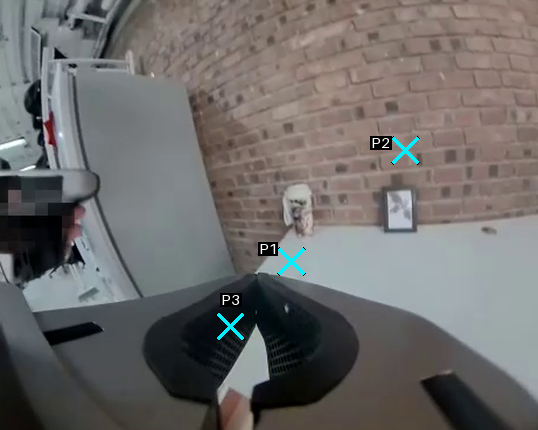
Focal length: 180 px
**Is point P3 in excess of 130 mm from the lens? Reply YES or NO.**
NO

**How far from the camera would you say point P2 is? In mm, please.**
Roughly 454 mm

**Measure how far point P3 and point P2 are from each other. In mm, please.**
Roughly 633 mm

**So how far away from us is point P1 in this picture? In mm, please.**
Roughly 533 mm

